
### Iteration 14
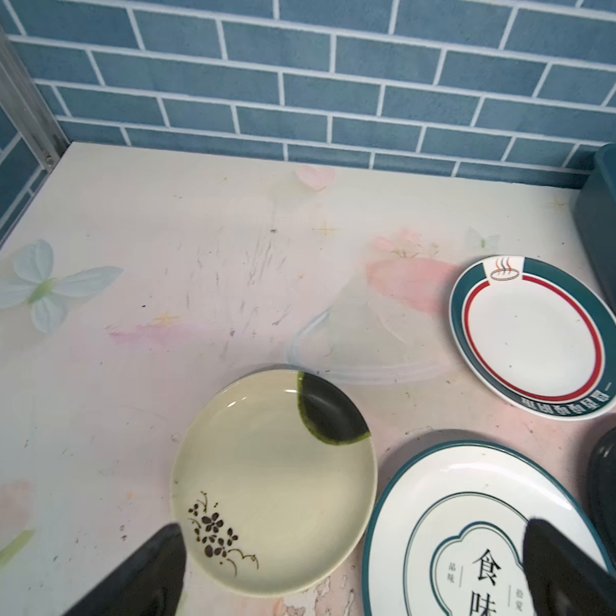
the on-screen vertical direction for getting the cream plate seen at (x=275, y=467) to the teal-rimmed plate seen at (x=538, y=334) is up
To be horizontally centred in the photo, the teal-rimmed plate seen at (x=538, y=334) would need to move left.
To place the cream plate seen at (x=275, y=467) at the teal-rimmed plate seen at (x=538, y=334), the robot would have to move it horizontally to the right in the image.

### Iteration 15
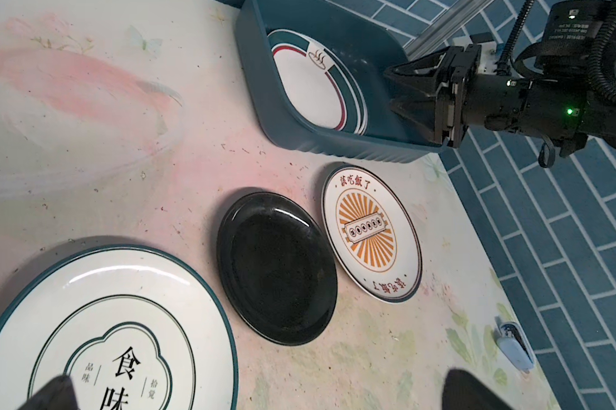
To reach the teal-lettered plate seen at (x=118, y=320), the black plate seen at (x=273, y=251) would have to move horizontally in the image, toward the left.
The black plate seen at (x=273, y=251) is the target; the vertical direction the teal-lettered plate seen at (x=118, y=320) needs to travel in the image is up.
